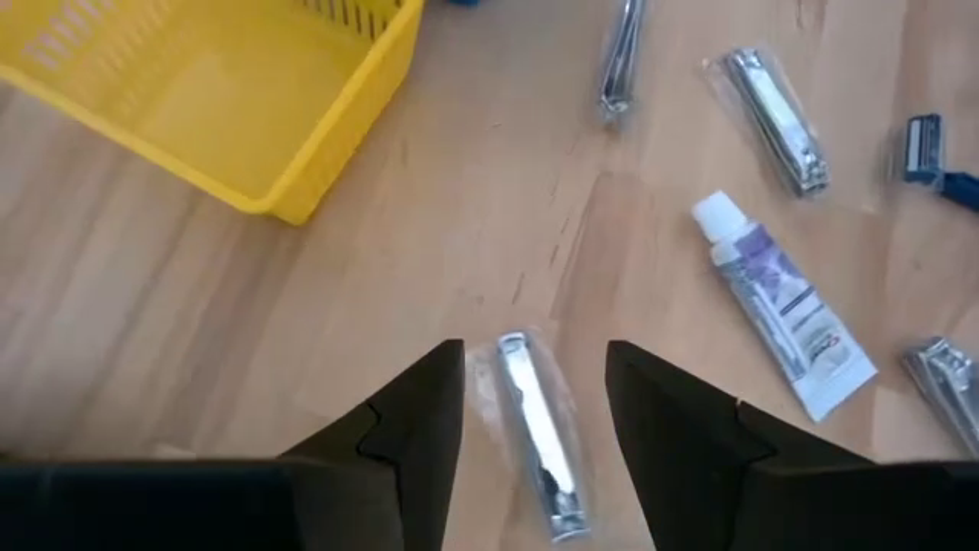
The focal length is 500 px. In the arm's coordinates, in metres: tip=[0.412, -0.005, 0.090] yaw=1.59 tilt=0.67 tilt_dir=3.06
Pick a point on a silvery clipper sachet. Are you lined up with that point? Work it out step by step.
Silvery clipper sachet: pixel (536, 441)
Going straight down, the gripper lands at: (501, 401)
Error right in the image ≈ 0.013 m
Error up in the image ≈ -0.015 m
Image right, in the arm's axes = (cos(yaw), sin(yaw)) = (cos(1.59), sin(1.59)) = (-0.019, 1.000)
Image up, in the arm's axes = (-sin(yaw), cos(yaw)) = (-1.000, -0.019)
Move = error right * image right + error up * image up = 0.013 * (-0.019, 1.000) + (-0.015) * (-1.000, -0.019) = (0.015, 0.013) m
Target = tip + move = (0.412, -0.005) + (0.015, 0.013) = (0.427, 0.008) m
Length of the move = sqrt(0.015^2 + 0.013^2) = 0.01985 m
Lined up (within 0.02 m)? 0.01985 < 0.02, so yes
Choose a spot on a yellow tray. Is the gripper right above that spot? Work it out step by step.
Yellow tray: pixel (216, 92)
Going straight down, the gripper lands at: (501, 401)
Error right in the image ≈ -0.128 m
Error up in the image ≈ 0.130 m
Image right, in the arm's axes = (cos(yaw), sin(yaw)) = (cos(1.59), sin(1.59)) = (-0.019, 1.000)
Image up, in the arm's axes = (-sin(yaw), cos(yaw)) = (-1.000, -0.019)
Move = error right * image right + error up * image up = -0.128 * (-0.019, 1.000) + 0.130 * (-1.000, -0.019) = (-0.128, -0.130) m
Target = tip + move = (0.412, -0.005) + (-0.128, -0.130) = (0.284, -0.135) m
Length of the move = sqrt((-0.128)^2 + (-0.130)^2) = 0.182 m
Lined up (within 0.02 m)? 0.182 >= 0.02, so no
